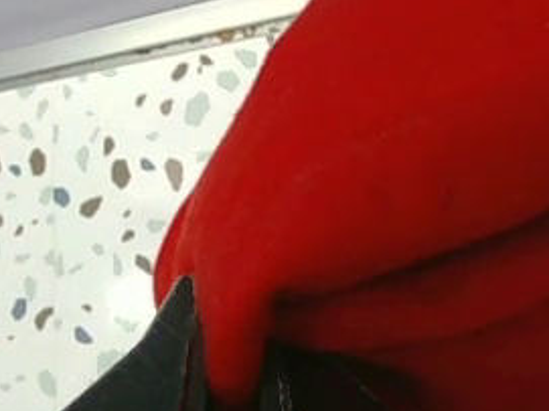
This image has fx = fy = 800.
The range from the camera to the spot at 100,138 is 50.9 cm.
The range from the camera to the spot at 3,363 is 53.1 cm.
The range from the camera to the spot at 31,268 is 52.6 cm.
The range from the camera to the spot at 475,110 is 11.5 cm.
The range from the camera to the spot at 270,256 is 11.4 cm.
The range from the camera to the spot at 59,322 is 51.2 cm.
